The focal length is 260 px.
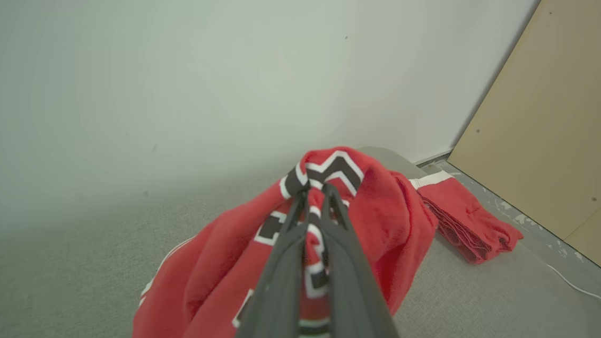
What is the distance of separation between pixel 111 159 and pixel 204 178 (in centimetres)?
17.3

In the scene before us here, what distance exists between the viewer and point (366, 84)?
68.2cm

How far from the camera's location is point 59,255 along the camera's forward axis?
274 millimetres

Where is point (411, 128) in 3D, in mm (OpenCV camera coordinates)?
(414, -150, 947)

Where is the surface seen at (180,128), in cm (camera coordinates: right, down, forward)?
(-21.7, -7.3, 48.0)

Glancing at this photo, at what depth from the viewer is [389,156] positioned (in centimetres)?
61.3

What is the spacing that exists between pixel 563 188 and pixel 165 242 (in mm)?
1330

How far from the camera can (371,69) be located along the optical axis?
66.2 centimetres

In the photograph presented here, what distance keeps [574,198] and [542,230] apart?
17.4cm

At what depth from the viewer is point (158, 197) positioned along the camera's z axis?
530mm

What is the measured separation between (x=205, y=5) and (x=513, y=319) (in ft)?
2.031

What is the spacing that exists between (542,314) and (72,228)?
24.87 inches

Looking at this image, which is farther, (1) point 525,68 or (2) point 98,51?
(1) point 525,68

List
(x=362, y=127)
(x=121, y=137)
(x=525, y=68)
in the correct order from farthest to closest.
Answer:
(x=525, y=68) > (x=362, y=127) > (x=121, y=137)

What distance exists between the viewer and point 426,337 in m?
0.264

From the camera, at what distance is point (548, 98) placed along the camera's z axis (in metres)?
0.910

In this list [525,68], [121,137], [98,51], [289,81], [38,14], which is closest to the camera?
[38,14]

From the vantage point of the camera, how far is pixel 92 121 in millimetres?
398

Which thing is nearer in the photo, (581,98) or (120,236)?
(120,236)

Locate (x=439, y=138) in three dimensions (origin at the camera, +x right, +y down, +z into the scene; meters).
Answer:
(0.632, -0.138, 1.142)

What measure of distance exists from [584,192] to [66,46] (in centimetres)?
147.7

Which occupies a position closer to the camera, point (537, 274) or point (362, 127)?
point (537, 274)

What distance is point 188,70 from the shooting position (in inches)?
17.02
